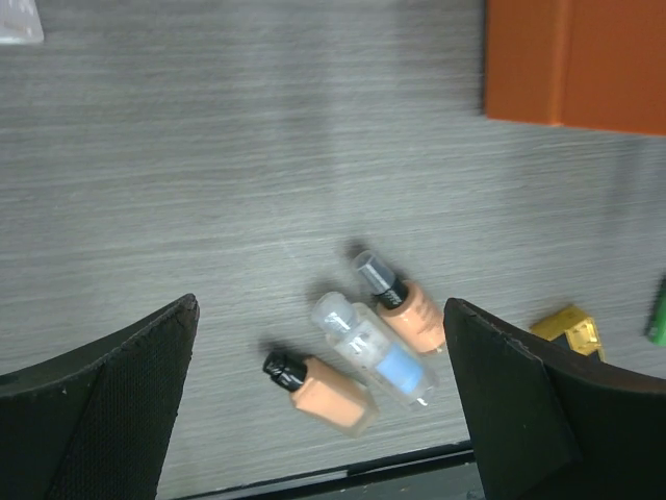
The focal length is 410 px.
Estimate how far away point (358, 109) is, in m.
0.269
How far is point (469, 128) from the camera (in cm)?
28.9
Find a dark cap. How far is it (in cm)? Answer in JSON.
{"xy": [287, 372], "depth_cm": 29.8}
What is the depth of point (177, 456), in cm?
33.6
